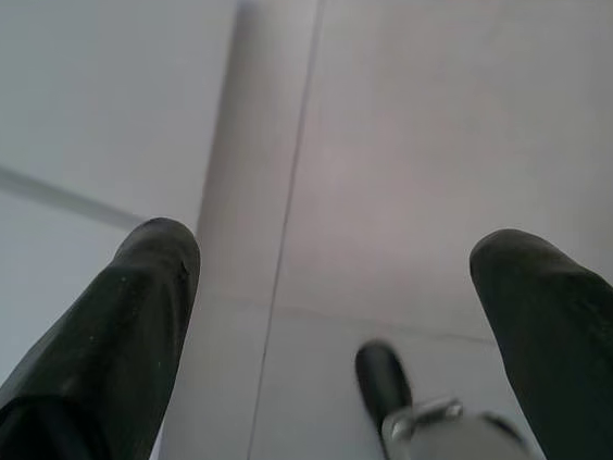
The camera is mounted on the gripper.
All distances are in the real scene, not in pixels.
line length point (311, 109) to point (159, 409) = 71.8 cm
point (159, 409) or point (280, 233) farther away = point (280, 233)
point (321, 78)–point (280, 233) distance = 27.7 cm
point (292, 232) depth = 71.5 cm
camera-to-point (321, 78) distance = 76.2 cm
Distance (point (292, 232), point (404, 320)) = 22.1 cm
